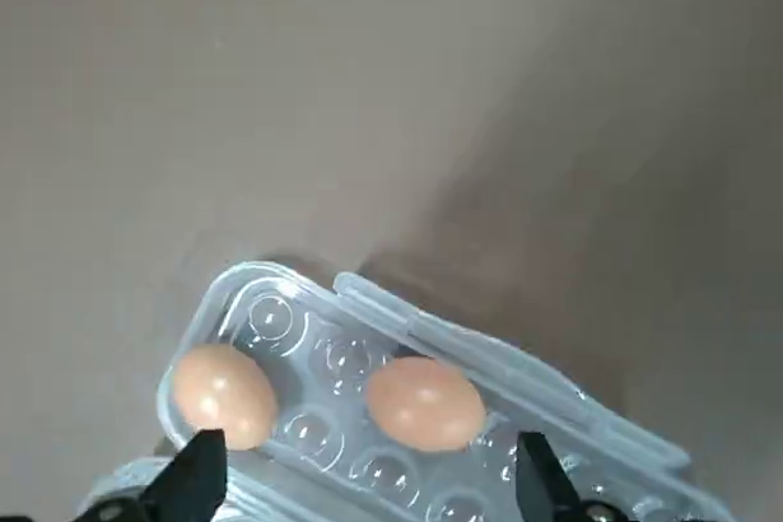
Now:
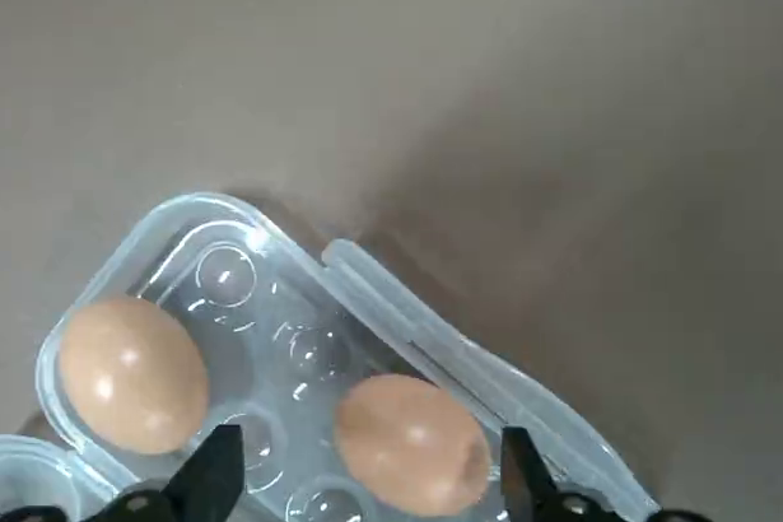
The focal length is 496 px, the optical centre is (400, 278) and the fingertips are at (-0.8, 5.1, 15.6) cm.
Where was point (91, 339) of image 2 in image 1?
[193, 376]
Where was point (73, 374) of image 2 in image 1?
[185, 403]
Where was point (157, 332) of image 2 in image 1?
[235, 365]
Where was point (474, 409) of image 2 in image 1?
[464, 370]
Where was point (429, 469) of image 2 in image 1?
[439, 416]
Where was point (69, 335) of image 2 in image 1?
[177, 376]
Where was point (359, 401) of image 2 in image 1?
[381, 382]
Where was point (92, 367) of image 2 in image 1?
[197, 395]
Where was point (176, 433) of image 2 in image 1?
[258, 432]
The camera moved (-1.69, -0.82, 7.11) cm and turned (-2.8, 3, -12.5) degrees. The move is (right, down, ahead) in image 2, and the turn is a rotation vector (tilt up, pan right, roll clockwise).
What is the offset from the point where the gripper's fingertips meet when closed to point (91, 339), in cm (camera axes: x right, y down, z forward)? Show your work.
In image 1: (193, 376)
Lens distortion: small
With the camera's turn undone = (193, 376) rotated by (2.8, -3, 12.5) degrees = (149, 303)
Parallax in x = 149 - 91 = 58 px
Pixels from centre = 149 - 400 = -251 px
Depth = (focal length * move right - pixels from centre * move ahead) / parallax = (496 * (-1.69) - (-251) * 7.11) / 58 = (-838.24 - (-1784.61)) / 58 = 946.37 / 58 = 16.3 cm
Right of the camera = (x - centre x) * depth / focal length = (91 - 400) * 16.3 / 496 = -10.2 cm
Down from the camera = (y - centre y) * depth / focal length = (339 - 278) * 16.3 / 496 = 2.0 cm
From the fingertips = (right, down, depth) - fingertips = (-10.2, 2.0, 16.3) - (-0.8, 5.1, 15.6) = (-9.4, -3.1, 0.7) cm
Between the fingers? no
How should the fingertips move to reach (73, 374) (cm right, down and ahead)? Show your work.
In image 1: (185, 403)
Lens distortion: small
With the camera's turn undone = (185, 403) rotated by (2.8, -3, 12.5) degrees = (136, 328)
Parallax in x = 136 - 73 = 63 px
Pixels from centre = 136 - 400 = -264 px
Depth = (focal length * move right - pixels from centre * move ahead) / parallax = (496 * (-1.69) - (-264) * 7.11) / 63 = (-838.24 - (-1877.04)) / 63 = 1038.8 / 63 = 16.5 cm
Right of the camera: about -11.0 cm
Down from the camera: about 3.3 cm
From the fingertips = (right, down, depth) - fingertips = (-11.0, 3.3, 16.5) - (-0.8, 5.1, 15.6) = (-10.2, -1.8, 0.9) cm
Between the fingers? no
